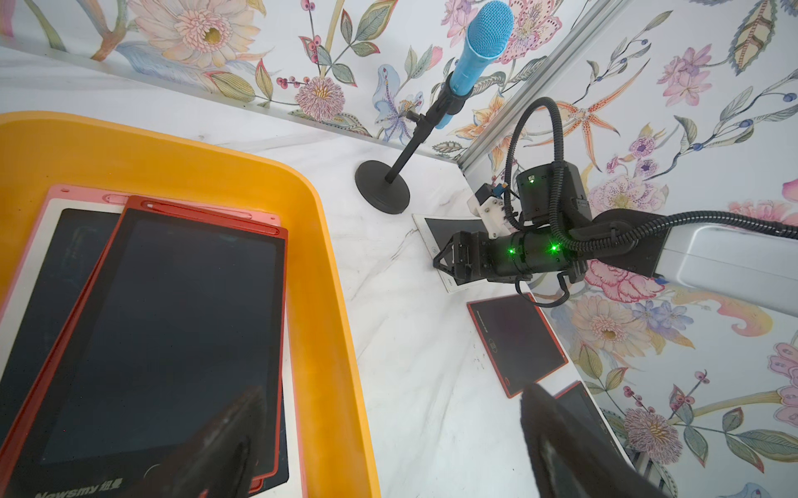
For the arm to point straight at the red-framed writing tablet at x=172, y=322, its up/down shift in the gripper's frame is 7 cm down.
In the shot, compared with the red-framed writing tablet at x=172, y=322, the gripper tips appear lower.
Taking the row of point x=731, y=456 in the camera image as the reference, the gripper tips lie above it.
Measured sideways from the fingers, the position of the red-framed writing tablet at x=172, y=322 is 18 cm left.
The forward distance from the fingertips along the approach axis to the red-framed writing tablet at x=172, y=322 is 11 cm.
